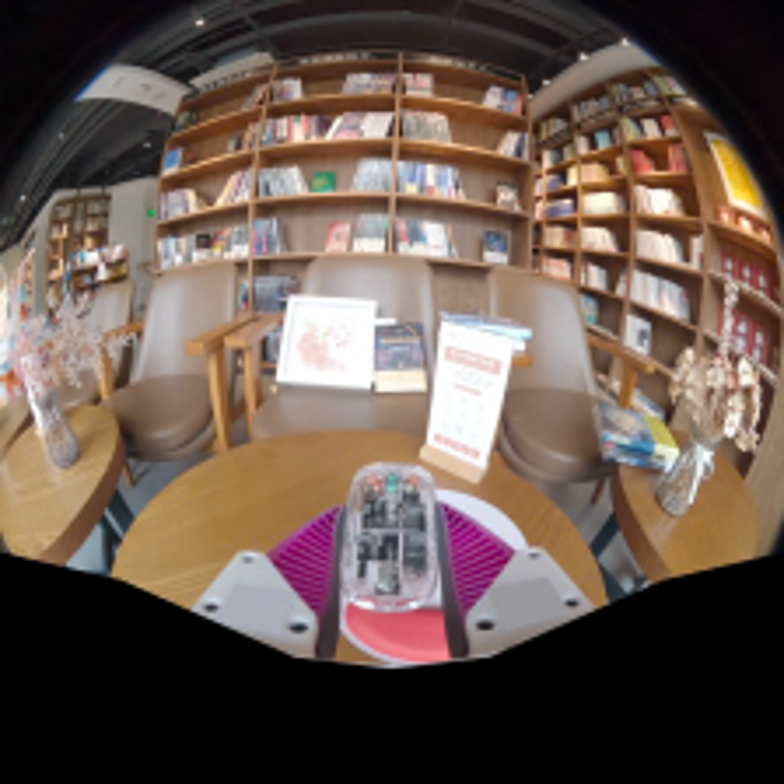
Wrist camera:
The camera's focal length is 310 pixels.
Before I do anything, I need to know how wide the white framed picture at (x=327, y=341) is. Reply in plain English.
Something like 28.4 cm.
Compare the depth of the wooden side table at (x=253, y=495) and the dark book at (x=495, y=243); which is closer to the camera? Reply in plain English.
The wooden side table sits closer.
